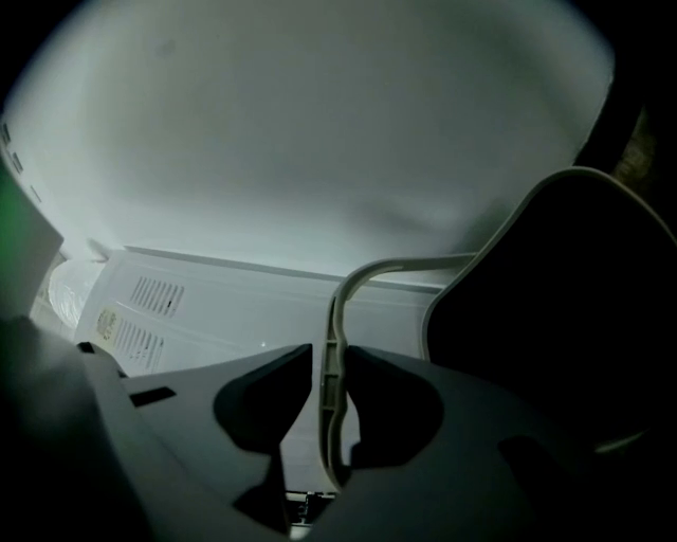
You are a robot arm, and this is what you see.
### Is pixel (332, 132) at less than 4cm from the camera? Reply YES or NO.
NO

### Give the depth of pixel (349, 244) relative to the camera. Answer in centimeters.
20cm

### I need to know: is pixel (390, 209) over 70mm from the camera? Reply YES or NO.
YES

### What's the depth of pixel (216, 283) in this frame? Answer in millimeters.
208mm

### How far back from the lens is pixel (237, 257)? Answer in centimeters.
22cm

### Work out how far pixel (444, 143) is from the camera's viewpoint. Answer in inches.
4in

